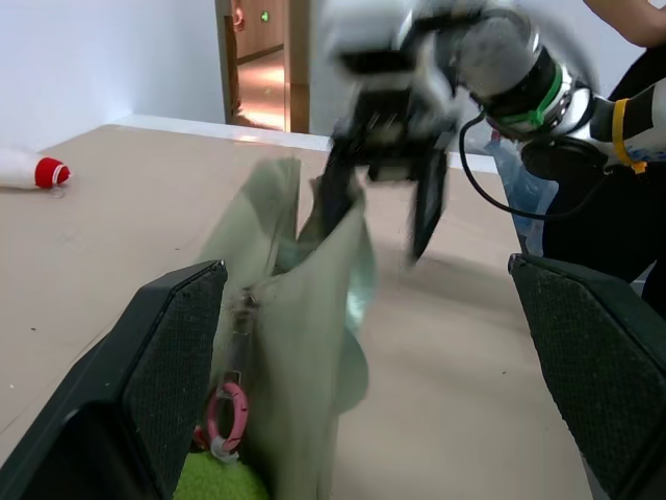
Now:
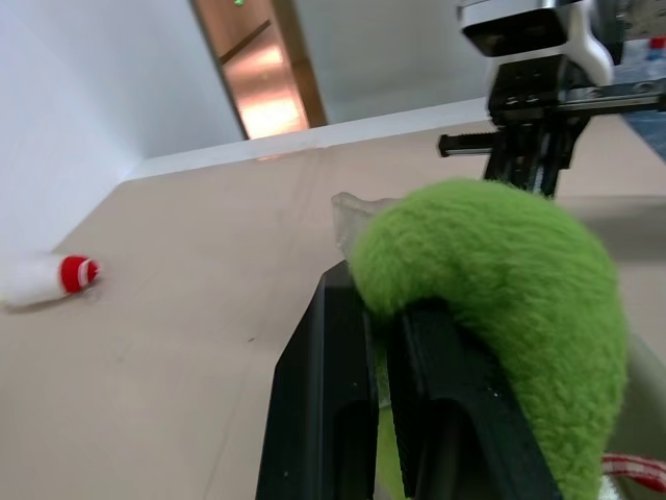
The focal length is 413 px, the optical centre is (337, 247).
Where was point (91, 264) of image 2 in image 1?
[64, 168]
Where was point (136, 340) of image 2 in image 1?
[86, 229]
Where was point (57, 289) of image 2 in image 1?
[32, 179]
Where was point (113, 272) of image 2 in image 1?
[81, 183]
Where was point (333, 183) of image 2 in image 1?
hidden
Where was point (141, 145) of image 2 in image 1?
[136, 101]
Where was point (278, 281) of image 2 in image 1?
[211, 220]
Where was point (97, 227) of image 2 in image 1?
[76, 150]
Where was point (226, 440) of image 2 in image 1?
hidden
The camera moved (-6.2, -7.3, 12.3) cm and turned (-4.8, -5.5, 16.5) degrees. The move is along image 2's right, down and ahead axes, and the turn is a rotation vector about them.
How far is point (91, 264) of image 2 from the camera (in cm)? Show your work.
Match in image 1: (64, 168)
Lens distortion: too large to triangulate
Depth ≈ 47.1 cm
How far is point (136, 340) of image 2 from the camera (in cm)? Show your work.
Match in image 1: (86, 229)
Lens distortion: small
Corrected for the turn = (86, 229) rotated by (4.8, 5.5, -16.5) degrees = (137, 260)
Disparity in y = 260 − 340 = -80 px
Pixels from centre = 260 − 247 = 13 px
Depth = (focal length × move down − pixels from centre × move ahead) ÷ disparity = (413 × (-7.3) − 13 × 12.3) ÷ (-80) = (-3014.9 − 159.9) ÷ (-80) = -3174.8 ÷ (-80) = 39.7 cm
